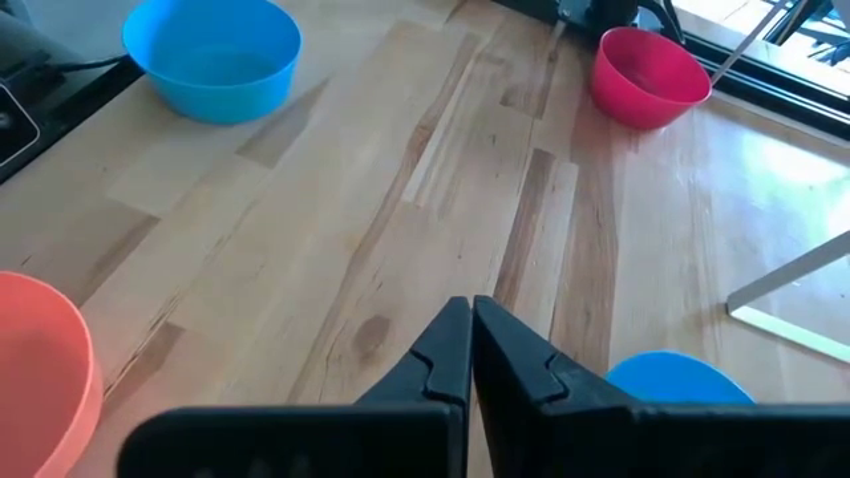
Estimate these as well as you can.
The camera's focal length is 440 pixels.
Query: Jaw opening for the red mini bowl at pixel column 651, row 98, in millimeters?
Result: Best guess: 109 mm.
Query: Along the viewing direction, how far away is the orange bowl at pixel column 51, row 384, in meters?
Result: It's about 0.223 m away.
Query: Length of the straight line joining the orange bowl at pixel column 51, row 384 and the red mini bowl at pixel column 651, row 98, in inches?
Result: I'd say 18.9 in.
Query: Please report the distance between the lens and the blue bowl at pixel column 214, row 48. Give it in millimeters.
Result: I'd say 371 mm.
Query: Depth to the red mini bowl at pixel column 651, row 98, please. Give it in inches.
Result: Approximately 15.9 in.
